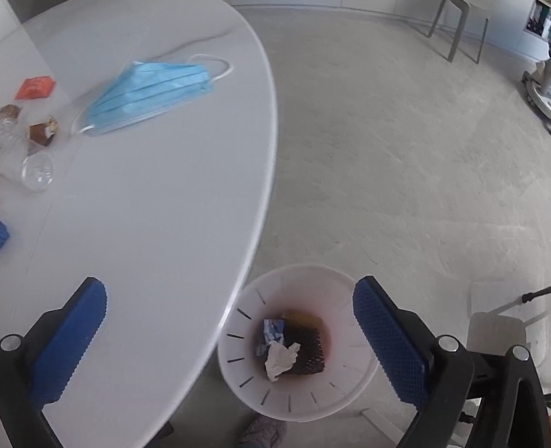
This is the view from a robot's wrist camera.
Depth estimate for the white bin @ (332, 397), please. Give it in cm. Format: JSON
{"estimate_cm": 43.1}
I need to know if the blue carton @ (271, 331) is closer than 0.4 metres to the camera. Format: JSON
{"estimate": false}
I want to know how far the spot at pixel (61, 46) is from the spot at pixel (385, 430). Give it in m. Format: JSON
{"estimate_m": 1.209}
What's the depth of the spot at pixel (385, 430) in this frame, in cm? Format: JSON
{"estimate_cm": 61.9}
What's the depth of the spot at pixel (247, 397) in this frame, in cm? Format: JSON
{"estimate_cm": 41.3}
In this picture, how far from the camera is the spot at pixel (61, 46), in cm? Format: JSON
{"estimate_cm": 44.2}
